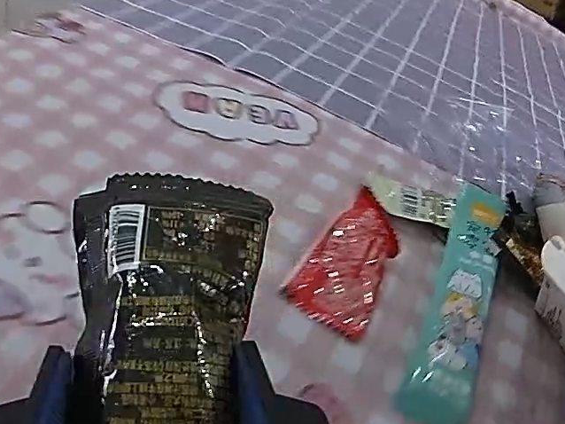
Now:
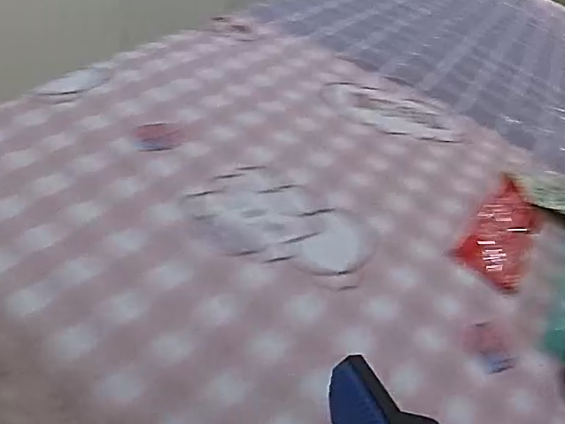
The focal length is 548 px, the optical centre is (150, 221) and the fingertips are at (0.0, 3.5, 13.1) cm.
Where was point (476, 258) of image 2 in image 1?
[315, 297]
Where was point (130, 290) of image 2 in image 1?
out of view
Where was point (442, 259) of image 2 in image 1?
[269, 302]
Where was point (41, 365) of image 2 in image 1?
out of view
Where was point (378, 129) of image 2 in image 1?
[210, 136]
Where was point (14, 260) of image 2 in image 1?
out of view
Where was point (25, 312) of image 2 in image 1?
out of view
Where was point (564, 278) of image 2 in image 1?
[431, 314]
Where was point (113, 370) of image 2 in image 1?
out of view
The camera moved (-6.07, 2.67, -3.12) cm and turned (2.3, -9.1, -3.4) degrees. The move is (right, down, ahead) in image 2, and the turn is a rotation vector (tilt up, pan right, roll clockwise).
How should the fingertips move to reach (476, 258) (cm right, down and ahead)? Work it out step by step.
Match in image 1: (315, 297)
Lens distortion: large, but it has little effect on this depth
Corrected for the turn = (315, 297) rotated by (-2.3, 9.1, 3.4) degrees = (411, 338)
Disparity in y = 338 - 258 = 80 px
Pixels from centre = 338 - 221 = 117 px
Depth = (focal length × move down - pixels from centre × move ahead) / disparity = (548 × 2.67 - 117 × (-3.12)) / 80 = (1463.16 - (-365.04)) / 80 = 1828.2 / 80 = 22.9 cm
Right of the camera ≈ 15.7 cm
Down from the camera ≈ 1.8 cm
From the fingertips = (right, down, depth) - fingertips = (15.7, 1.8, 22.9) - (0.0, 3.5, 13.1) = (15.7, -1.7, 9.8) cm
Between the fingers? no
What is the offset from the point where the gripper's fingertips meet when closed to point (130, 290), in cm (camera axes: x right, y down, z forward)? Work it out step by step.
Match in image 1: out of view, so can't triangulate
Depth by eye ≈ 20.5 cm
Right of the camera = (x - centre x) × depth / focal length = (130 - 150) × 20.5 / 548 = -0.7 cm
Down from the camera = (y - centre y) × depth / focal length = (290 - 221) × 20.5 / 548 = 2.6 cm
From the fingertips = (right, down, depth) - fingertips = (-0.7, 2.6, 20.5) - (0.0, 3.5, 13.1) = (-0.7, -0.9, 7.4) cm
Between the fingers? no
